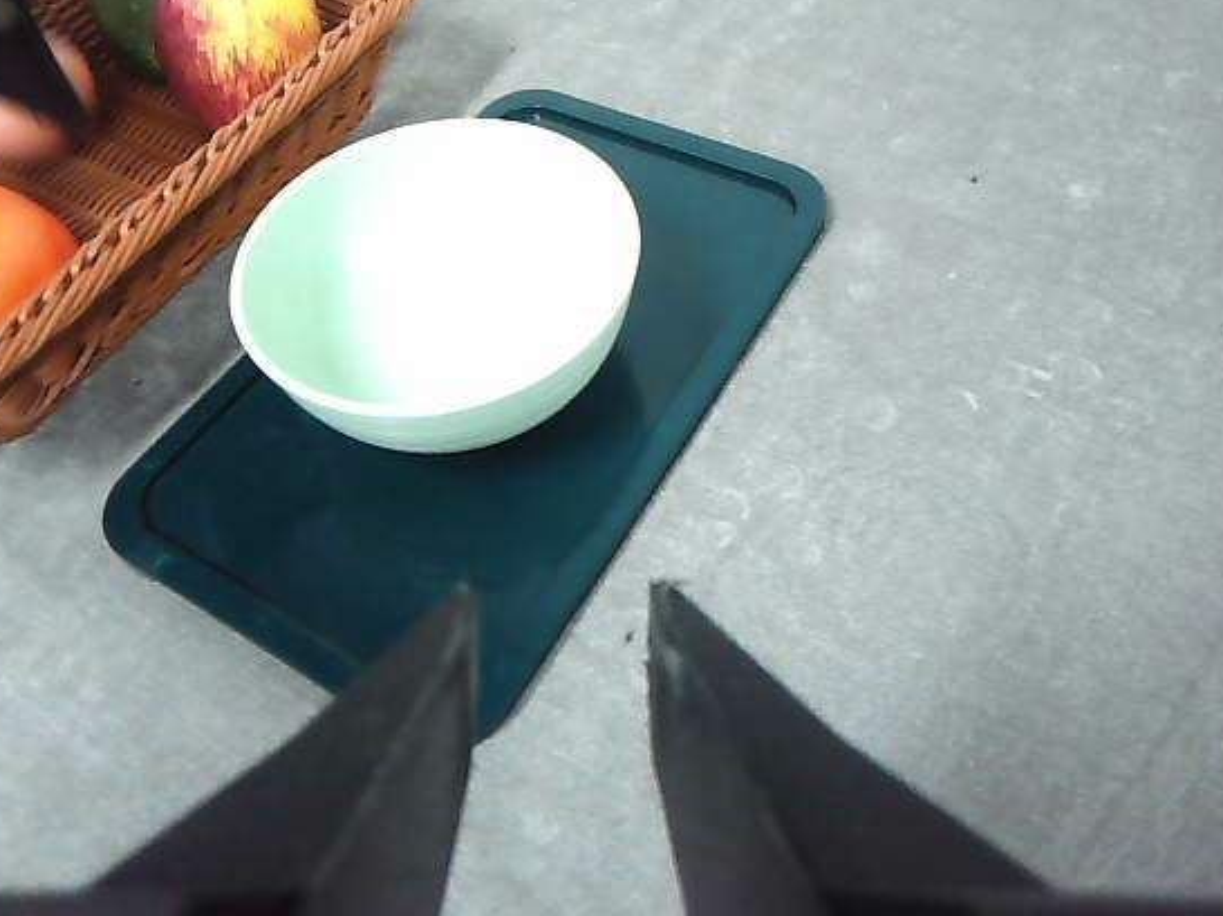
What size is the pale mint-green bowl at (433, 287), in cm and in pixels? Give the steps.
True size: about 12.6 cm
Edges: (231, 285), (632, 285)
Size in pixels = 632 - 231 = 401 px
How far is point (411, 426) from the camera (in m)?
0.294
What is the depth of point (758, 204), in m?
0.412
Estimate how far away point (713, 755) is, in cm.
8.8
